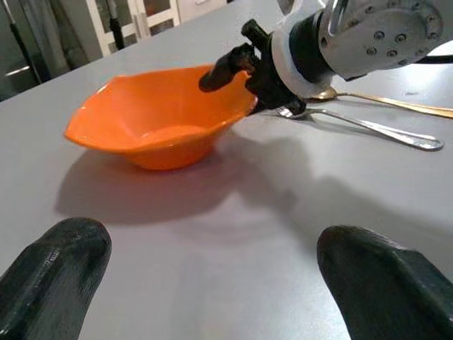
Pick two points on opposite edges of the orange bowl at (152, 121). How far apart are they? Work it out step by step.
True span ~ 17.1 cm
Endpoints: (65, 132), (251, 109)
Apparent span = sqrt((251 - 65)**2 + (132 - 109)**2) = 187 px
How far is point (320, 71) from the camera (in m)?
0.251
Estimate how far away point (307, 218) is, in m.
0.245
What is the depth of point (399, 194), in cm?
24.7
